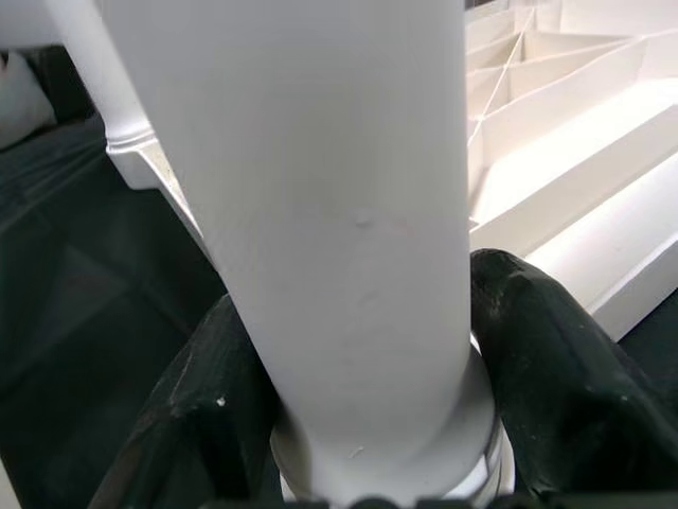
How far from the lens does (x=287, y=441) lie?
0.073 m

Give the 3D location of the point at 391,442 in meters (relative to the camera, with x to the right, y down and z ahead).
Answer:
(0.008, 0.031, 0.068)

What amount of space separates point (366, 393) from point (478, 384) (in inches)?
0.83

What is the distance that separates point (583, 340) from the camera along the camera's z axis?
59mm

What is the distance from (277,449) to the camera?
2.97 inches

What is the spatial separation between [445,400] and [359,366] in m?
0.017

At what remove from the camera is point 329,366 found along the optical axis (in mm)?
61

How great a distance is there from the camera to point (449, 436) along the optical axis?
0.070m

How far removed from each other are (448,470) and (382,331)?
0.031 meters

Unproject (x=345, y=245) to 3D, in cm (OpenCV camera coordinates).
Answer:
(0.1, 0.0, 5.3)

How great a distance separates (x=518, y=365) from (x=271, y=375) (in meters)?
0.037

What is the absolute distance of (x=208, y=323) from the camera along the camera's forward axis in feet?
0.228

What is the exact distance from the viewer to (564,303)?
0.214 ft

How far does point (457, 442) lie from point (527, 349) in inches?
0.80

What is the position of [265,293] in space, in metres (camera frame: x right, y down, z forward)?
(-0.010, 0.006, 0.057)

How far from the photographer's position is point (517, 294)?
6.8 cm

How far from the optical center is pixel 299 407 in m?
0.067

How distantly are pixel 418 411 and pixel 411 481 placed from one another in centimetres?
1.3
